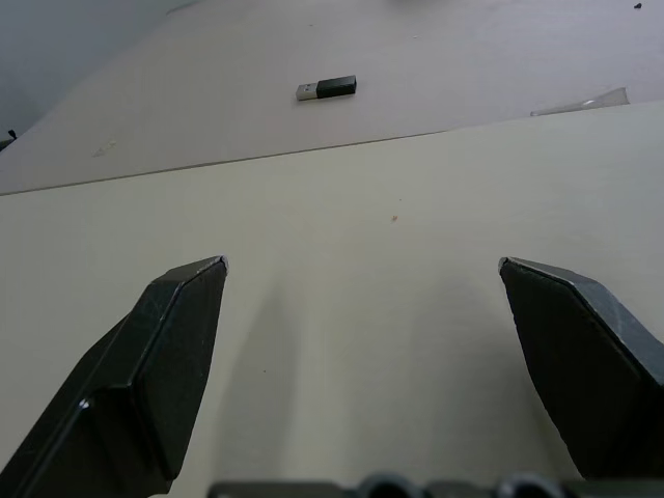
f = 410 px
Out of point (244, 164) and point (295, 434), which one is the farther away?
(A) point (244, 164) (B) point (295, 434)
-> (A) point (244, 164)
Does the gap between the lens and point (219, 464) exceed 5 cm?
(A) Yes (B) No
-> (A) Yes
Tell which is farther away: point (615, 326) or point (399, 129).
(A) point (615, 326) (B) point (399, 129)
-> (B) point (399, 129)
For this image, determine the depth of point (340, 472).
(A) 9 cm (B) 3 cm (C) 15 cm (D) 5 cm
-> (A) 9 cm
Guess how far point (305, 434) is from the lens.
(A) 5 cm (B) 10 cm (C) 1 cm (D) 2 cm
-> (B) 10 cm
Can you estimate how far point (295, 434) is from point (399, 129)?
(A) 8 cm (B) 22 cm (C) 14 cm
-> (C) 14 cm
